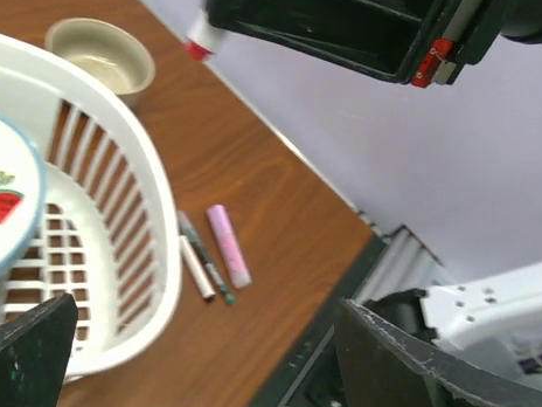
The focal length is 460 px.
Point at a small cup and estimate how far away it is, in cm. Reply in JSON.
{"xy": [108, 53], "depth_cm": 67.1}
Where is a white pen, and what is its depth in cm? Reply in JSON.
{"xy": [203, 284], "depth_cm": 56.7}
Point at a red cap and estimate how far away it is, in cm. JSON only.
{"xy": [195, 50], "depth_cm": 18.1}
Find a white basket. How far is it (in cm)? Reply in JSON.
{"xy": [105, 247], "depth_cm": 51.8}
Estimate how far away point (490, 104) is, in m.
0.631
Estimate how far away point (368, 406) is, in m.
0.113
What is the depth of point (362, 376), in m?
0.118
